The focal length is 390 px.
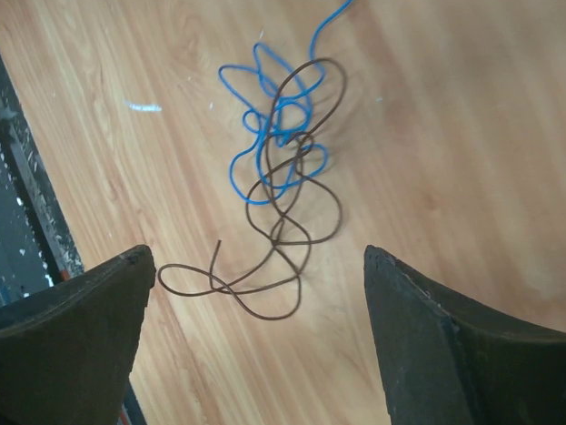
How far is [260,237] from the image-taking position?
0.833ft

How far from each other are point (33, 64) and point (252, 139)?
20.2cm

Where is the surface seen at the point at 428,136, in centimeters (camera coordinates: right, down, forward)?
(7.8, -4.1, 21.2)

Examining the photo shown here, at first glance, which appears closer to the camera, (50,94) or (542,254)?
(542,254)

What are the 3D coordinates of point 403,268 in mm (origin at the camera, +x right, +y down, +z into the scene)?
(36, 16, 117)

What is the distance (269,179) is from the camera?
246mm

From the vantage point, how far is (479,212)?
209 millimetres

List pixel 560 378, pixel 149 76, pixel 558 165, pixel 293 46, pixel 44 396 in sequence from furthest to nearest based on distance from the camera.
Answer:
pixel 149 76 → pixel 293 46 → pixel 558 165 → pixel 44 396 → pixel 560 378

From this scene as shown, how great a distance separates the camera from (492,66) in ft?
0.650

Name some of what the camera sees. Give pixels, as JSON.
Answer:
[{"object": "brown cable", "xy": [288, 223]}]

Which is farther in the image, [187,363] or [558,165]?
[187,363]

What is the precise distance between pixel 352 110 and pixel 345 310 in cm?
11.9

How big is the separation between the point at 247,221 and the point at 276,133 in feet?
0.196

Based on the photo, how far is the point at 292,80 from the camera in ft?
0.766

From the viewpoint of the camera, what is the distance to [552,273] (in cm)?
20.1

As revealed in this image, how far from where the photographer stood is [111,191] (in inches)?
11.46

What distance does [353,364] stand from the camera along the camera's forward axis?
243mm

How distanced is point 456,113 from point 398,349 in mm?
146
